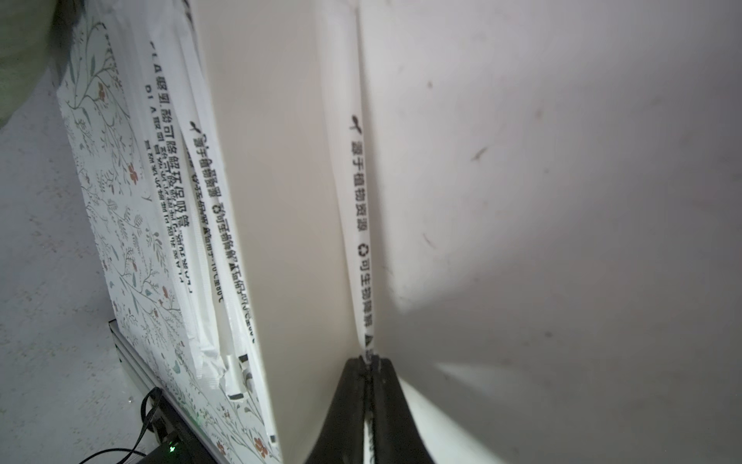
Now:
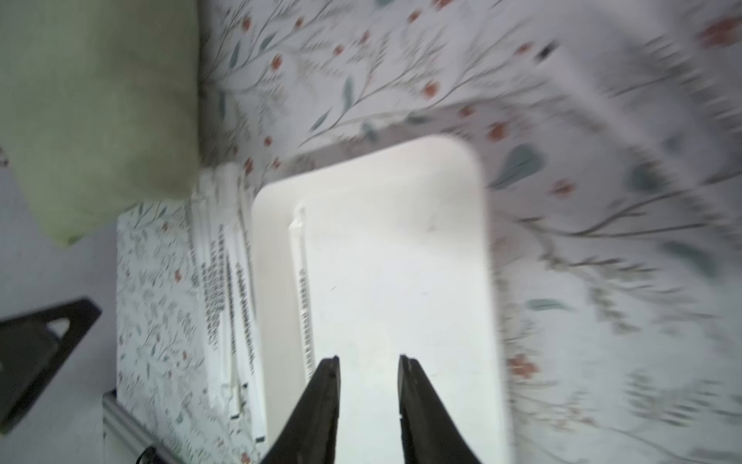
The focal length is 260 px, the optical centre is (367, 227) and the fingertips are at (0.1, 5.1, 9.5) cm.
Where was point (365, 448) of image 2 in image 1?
out of view
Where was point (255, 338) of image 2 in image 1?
[245, 285]
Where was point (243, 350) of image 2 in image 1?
[233, 299]
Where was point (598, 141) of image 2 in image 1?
out of view
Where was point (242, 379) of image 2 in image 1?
[238, 347]
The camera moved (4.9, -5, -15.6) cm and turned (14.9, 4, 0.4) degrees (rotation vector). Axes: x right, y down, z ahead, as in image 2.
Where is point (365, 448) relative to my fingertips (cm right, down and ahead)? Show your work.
In image 1: out of view, so can't triangulate
Estimated depth ≈ 21.5 cm
Right of the camera ≈ -0.2 cm
Down from the camera ≈ 17.1 cm
From the fingertips = (right, down, depth) - fingertips = (-0.2, 17.1, 21.5) - (0.1, 5.1, 9.5) = (-0.3, 12.0, 12.0) cm
Between the fingers? no
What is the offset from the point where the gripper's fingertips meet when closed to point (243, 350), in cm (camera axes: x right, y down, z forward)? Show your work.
In image 1: (233, 299)
Lens distortion: small
Corrected for the turn = (233, 299) rotated by (-14.9, -4, -0.4) degrees = (192, 386)
Shift in x = 192 - 243 = -51 px
Pixels from centre = 192 - 367 = -175 px
Depth = (focal length × move right - pixels from centre × move ahead) / shift = (260 × 4.9 - (-175) × (-15.6)) / (-51) = (1274 - 2730) / (-51) = -1456 / (-51) = 28.5 cm
Right of the camera ≈ -13.7 cm
Down from the camera ≈ 12.6 cm
From the fingertips = (right, down, depth) - fingertips = (-13.7, 12.6, 28.5) - (0.1, 5.1, 9.5) = (-13.8, 7.5, 19.0) cm
Between the fingers? no
